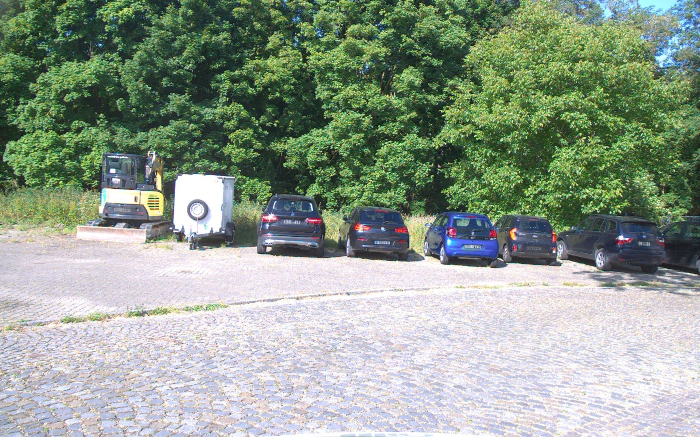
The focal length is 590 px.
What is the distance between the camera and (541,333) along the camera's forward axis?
25.8ft

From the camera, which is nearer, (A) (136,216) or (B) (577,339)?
(B) (577,339)

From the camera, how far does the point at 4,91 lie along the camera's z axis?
27.9 m

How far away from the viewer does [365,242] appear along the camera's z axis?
53.8ft

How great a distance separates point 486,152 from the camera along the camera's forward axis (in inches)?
1085

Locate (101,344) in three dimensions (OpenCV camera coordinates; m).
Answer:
(-2.57, 1.25, 5.97)

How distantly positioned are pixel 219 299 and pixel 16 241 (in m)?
9.29

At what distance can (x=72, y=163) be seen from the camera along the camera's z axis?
25976 millimetres

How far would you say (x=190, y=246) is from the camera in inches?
643

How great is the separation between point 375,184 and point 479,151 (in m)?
5.30

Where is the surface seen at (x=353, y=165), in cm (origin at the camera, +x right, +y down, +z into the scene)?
(-11, -240, 2969)

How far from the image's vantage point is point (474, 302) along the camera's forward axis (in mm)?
10024

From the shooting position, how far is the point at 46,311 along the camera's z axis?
770cm

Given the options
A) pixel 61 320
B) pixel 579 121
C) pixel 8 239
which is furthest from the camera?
pixel 579 121

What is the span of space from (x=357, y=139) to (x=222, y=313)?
21084 millimetres

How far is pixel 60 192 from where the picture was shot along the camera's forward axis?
21795 mm

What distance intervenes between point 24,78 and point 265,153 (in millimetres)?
12222

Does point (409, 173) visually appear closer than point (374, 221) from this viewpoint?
No

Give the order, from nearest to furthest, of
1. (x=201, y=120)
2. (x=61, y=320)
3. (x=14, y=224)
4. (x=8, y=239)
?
(x=61, y=320), (x=8, y=239), (x=14, y=224), (x=201, y=120)

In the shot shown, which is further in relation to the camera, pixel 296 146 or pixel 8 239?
pixel 296 146

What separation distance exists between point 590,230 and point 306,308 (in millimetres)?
13557

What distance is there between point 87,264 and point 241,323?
21.1 ft

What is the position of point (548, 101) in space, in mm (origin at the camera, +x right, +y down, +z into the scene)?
(7993, -4493, 24396)
